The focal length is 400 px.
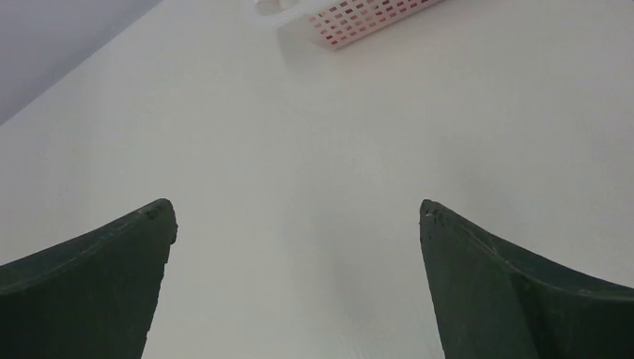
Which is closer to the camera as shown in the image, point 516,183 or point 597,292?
point 597,292

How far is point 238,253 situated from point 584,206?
0.29m

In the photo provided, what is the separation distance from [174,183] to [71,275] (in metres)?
0.40

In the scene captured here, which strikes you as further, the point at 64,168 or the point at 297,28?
the point at 64,168

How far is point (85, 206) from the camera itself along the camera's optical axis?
0.53m

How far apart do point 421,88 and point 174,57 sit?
352 mm

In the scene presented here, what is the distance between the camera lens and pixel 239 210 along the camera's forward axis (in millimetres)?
413

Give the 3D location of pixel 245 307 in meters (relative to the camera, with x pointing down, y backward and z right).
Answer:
(0.118, -0.377, -0.066)

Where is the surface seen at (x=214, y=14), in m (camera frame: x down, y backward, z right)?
(-0.223, -0.530, -0.138)

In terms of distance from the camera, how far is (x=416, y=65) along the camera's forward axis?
37.0cm

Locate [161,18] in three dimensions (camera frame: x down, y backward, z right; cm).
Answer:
(-24.2, -58.6, -23.4)

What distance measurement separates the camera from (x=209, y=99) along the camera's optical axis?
1.588 ft

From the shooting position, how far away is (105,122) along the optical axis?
0.57 m

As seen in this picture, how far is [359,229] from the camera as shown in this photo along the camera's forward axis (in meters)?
0.35

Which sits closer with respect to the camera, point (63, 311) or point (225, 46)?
point (63, 311)

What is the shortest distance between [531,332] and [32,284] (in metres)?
0.09

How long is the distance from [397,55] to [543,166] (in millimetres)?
164

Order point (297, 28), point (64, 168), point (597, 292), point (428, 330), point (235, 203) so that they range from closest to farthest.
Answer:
point (597, 292)
point (428, 330)
point (297, 28)
point (235, 203)
point (64, 168)

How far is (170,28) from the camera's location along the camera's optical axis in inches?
22.31

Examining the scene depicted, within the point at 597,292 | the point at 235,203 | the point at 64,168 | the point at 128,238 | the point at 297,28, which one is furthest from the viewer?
the point at 64,168

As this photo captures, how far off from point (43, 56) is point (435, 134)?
0.67m

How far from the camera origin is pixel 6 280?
0.07 metres

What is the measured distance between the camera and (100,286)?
98 mm
